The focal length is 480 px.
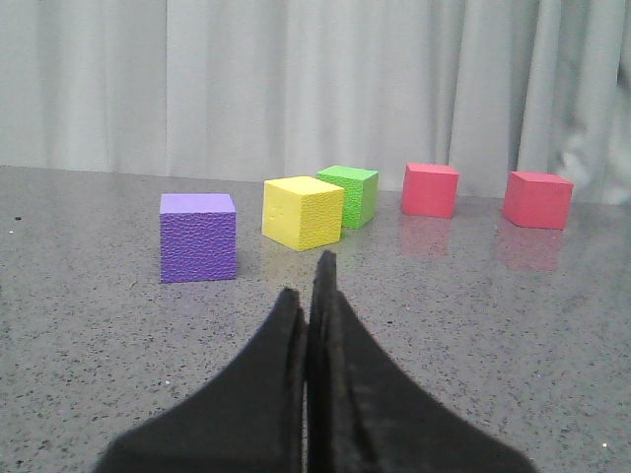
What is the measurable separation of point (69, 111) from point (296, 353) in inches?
29.89

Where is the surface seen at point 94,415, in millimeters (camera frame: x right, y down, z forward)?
(-112, 101, 246)

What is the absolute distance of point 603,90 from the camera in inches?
28.71

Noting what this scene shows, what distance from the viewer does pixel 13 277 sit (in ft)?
1.272

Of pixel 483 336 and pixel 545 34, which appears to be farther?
pixel 545 34

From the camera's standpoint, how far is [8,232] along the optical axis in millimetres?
482

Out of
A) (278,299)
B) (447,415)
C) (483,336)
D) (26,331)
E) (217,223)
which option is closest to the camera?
(447,415)

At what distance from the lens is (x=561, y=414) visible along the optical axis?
0.271 m

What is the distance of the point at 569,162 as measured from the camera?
770mm

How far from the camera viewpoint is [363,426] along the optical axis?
65 mm

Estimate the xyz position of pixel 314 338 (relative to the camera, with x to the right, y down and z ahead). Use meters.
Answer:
(-0.001, 0.030, 0.115)

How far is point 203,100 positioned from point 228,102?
0.037 m

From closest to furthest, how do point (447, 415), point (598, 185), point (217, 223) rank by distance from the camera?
point (447, 415) < point (217, 223) < point (598, 185)

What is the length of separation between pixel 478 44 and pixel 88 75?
57.3 centimetres

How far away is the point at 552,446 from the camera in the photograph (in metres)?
0.246

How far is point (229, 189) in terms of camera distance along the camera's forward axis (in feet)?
2.322

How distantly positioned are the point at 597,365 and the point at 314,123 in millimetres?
524

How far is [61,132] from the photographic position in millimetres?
746

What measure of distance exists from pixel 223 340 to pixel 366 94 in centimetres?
51.0

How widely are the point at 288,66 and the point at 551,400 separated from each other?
1.904 feet

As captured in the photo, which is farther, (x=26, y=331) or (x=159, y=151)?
(x=159, y=151)

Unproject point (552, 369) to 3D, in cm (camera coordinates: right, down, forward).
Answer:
(15.2, 10.0, 31.4)

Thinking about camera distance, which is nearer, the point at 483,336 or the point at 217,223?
the point at 483,336
